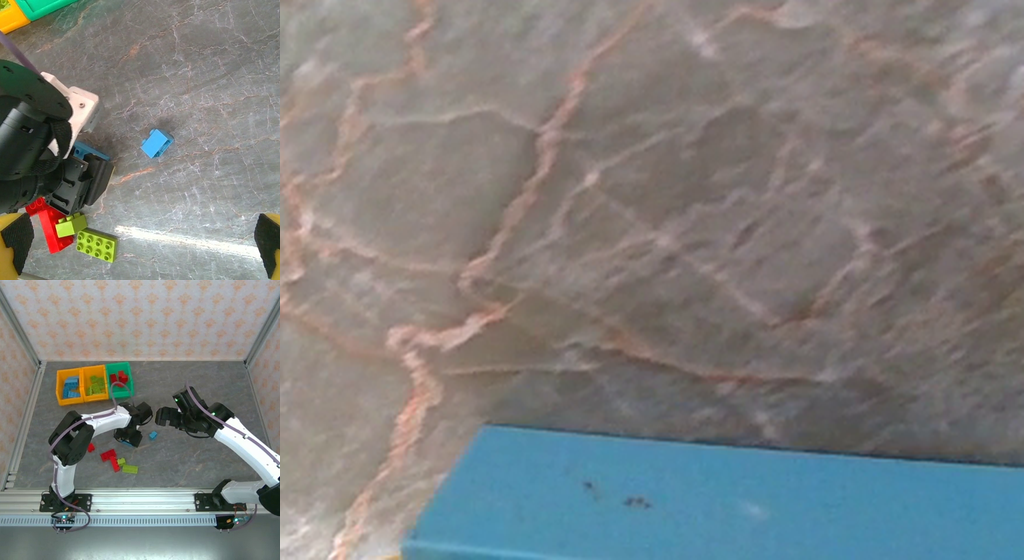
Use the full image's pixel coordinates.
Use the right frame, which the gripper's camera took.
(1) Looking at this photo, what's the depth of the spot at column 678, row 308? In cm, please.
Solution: 8.6cm
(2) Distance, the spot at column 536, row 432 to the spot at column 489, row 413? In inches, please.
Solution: 0.3in
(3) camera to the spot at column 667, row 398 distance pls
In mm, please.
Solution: 91mm
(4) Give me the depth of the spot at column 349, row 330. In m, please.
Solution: 0.096m
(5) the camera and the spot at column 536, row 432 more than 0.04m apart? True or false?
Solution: true
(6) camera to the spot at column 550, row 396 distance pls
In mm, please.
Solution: 94mm
